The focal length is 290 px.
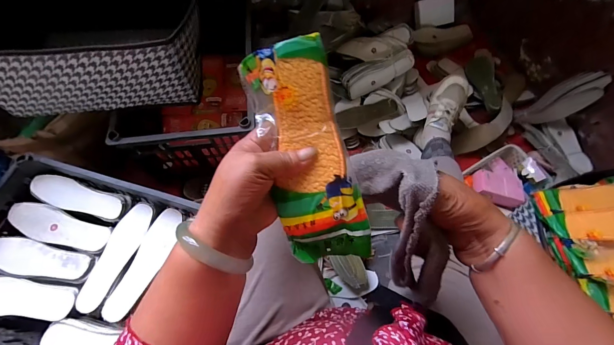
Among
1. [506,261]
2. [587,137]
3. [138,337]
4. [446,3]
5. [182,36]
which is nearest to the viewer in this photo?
[138,337]

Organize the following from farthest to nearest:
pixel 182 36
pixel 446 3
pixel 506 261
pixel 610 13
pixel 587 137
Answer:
pixel 446 3 > pixel 587 137 > pixel 610 13 > pixel 182 36 > pixel 506 261

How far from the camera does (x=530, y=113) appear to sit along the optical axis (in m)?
0.96

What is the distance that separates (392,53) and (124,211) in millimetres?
867

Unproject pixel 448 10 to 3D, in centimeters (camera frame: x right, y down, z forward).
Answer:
(58.2, -66.7, 120.1)

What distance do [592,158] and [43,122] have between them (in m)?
1.62

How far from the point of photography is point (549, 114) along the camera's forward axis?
36.91 inches

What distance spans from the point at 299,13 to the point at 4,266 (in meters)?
1.05

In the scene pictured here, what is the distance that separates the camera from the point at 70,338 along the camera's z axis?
0.56 metres

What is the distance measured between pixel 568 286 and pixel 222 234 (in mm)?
310

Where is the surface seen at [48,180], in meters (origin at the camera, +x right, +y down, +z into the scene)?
(-0.587, 0.019, 0.664)

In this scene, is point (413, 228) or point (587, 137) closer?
point (413, 228)

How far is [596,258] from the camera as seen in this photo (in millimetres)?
462

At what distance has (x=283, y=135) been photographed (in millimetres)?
274

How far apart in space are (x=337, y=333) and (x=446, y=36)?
4.076 ft

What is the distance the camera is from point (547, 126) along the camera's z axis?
0.96m

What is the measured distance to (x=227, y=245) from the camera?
247 mm

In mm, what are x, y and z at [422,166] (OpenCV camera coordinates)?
(103, -5, 259)

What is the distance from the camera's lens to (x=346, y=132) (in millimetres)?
901

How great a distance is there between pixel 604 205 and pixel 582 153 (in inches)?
21.14

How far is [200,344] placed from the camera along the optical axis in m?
0.25

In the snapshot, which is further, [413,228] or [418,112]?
[418,112]

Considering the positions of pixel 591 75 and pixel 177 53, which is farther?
pixel 591 75
